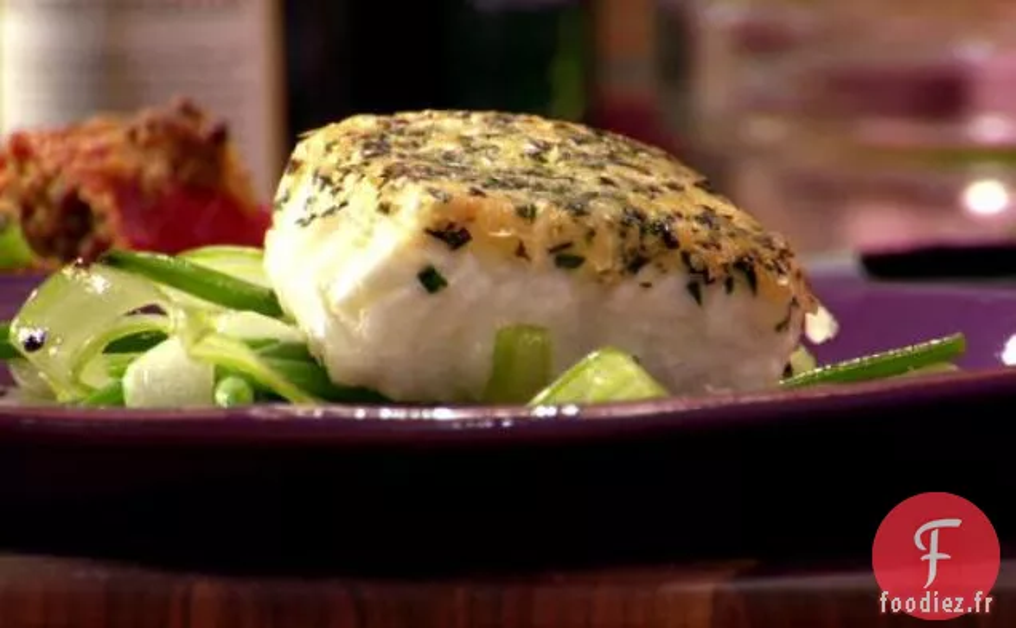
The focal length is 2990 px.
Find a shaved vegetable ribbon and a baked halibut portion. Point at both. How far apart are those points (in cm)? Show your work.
Shaved vegetable ribbon: pixel (79, 321), depth ≈ 56.4 cm
Baked halibut portion: pixel (519, 254), depth ≈ 53.5 cm
Offset in the image plane ≈ 8.4 cm
Depth offset = 56.4 − 53.5 = 2.9 cm
Total distance = √(offset in the image plane² + depth offset²) = √(8.4² + 2.9²) = 8.9 cm
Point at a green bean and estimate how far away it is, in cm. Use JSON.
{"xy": [884, 363], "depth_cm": 56.4}
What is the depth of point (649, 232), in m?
0.55
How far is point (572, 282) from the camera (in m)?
0.54
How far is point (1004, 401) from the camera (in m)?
0.49
